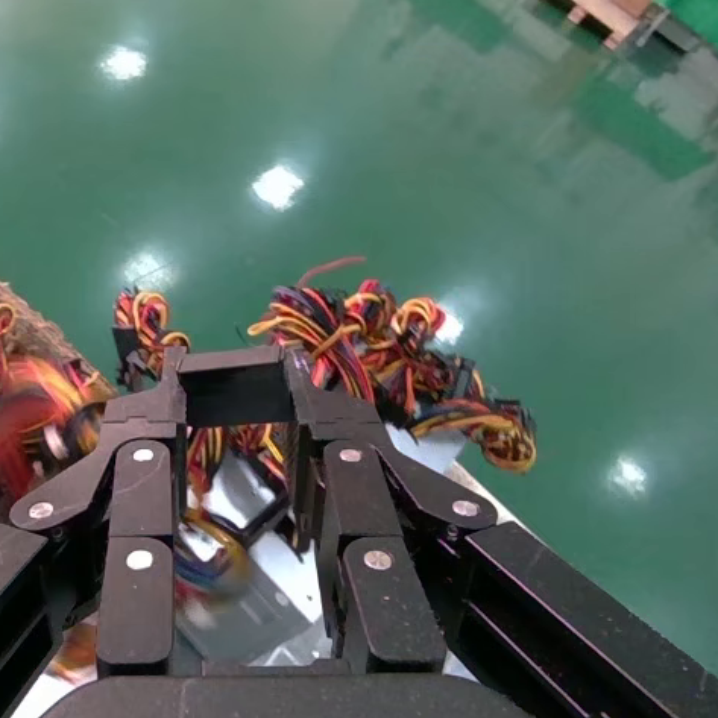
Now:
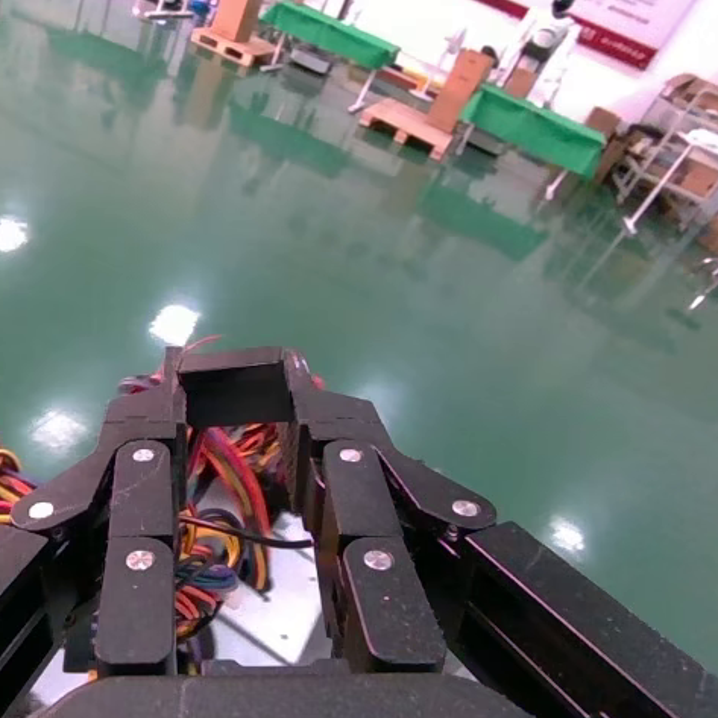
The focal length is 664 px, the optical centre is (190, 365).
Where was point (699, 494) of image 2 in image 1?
out of view
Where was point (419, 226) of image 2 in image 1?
[567, 124]
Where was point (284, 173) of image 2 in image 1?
[430, 39]
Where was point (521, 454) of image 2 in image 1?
[607, 388]
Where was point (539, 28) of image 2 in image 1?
out of view
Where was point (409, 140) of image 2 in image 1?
[585, 20]
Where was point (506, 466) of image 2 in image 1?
[587, 397]
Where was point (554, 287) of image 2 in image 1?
[700, 218]
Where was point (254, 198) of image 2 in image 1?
[394, 65]
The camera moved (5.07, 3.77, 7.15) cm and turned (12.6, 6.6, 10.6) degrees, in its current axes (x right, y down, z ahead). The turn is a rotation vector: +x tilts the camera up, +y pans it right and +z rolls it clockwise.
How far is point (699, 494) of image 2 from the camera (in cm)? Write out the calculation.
Match in image 1: out of view, so can't triangulate
Depth by eye ≈ 245.6 cm
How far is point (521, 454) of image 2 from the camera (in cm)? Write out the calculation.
Match in image 1: (607, 388)
Lens distortion: small
With the camera's turn undone = (607, 388) rotated by (-12.6, -6.6, -10.6) degrees = (524, 463)
Parallax in y = 463 - 454 = 9 px, too small to triangulate
Depth by eye ≈ 230.1 cm
